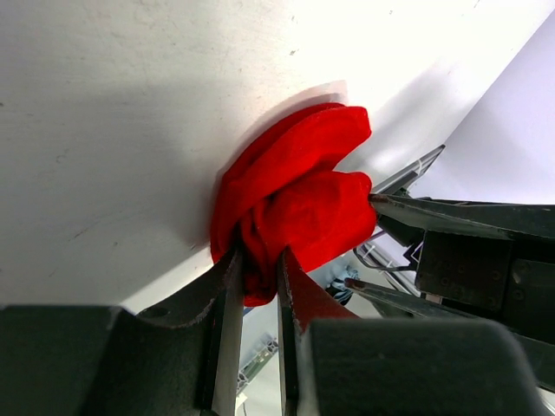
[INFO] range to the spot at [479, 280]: 19.7 cm
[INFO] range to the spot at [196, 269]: 16.0 cm
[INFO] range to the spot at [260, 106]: 10.7 cm
